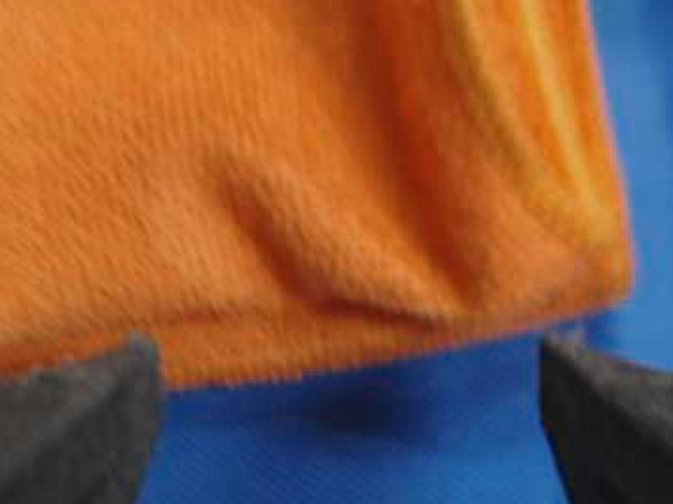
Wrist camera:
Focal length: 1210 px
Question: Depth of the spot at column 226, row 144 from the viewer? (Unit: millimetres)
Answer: 182 mm

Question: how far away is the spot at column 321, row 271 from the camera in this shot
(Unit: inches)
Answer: 7.1 in

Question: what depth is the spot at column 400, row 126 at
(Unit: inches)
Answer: 7.2 in

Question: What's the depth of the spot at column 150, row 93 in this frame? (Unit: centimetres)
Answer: 18.7 cm

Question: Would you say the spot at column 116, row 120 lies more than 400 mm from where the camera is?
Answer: No

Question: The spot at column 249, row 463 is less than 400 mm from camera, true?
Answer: Yes

